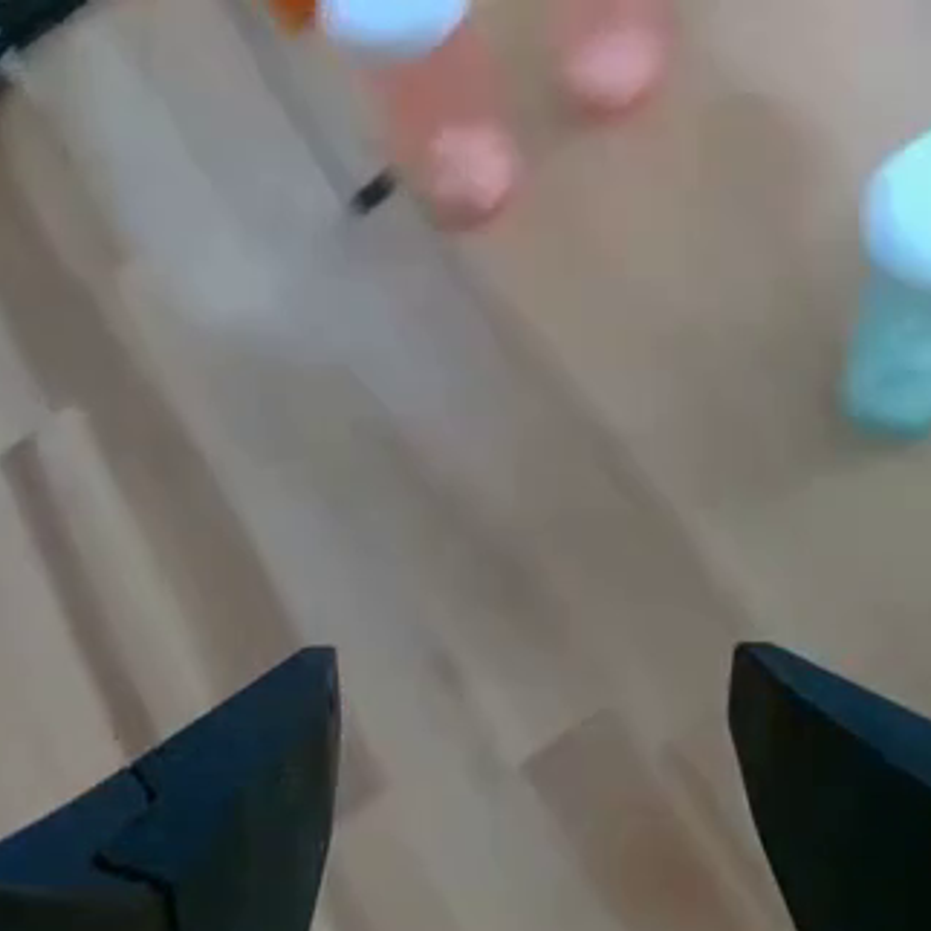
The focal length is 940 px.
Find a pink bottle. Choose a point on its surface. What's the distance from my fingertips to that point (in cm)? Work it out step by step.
Where the fingertips would meet: at (551, 681), depth ≈ 10.9 cm
Pink bottle: at (414, 44), depth ≈ 16.9 cm
Ahead = object depth - fingertip depth = 16.9 - 10.9 = 6.0 cm
Right of the fingertips ≈ -1.9 cm
Down from the fingertips ≈ -10.5 cm
Straight-line distance = √(ahead² + right² + down²) = √(6.0² + (-1.9)² + (-10.5)²) = 12.2 cm
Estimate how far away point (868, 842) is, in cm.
7.7
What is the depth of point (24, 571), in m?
0.41
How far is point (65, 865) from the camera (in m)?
0.06
